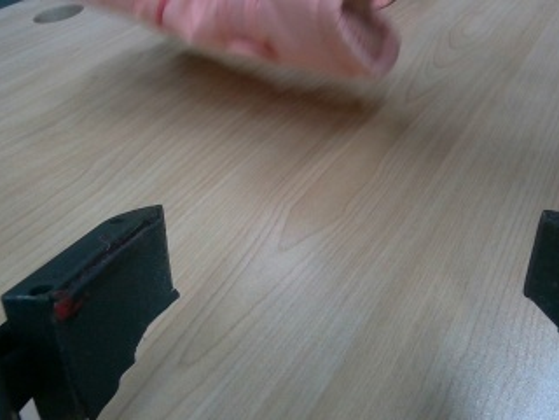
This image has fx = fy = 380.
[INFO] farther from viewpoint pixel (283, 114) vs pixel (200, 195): Pixel (283, 114).
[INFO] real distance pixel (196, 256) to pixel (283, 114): 0.11 m.
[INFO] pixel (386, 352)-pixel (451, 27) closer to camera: Pixel (386, 352).
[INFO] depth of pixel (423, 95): 0.23 m.
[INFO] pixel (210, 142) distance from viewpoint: 0.22 m.
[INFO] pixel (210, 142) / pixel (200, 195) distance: 0.04 m.
